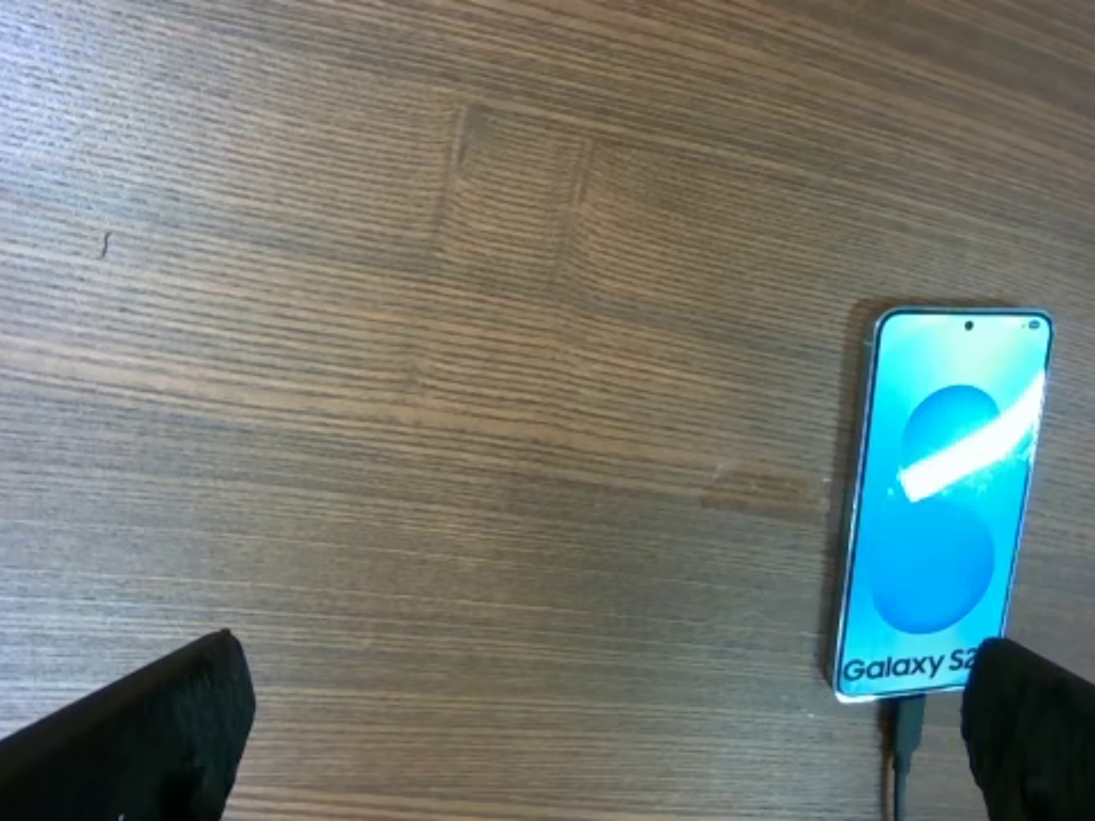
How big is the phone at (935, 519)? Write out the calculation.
Real span: about 14.5 cm
Endpoints: (909, 694), (967, 309)
Span in pixels = sqrt((967 - 909)^2 + (694 - 309)^2) = 389 px
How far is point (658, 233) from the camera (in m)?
0.23
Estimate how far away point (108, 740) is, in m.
0.07
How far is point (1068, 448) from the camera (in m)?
0.28
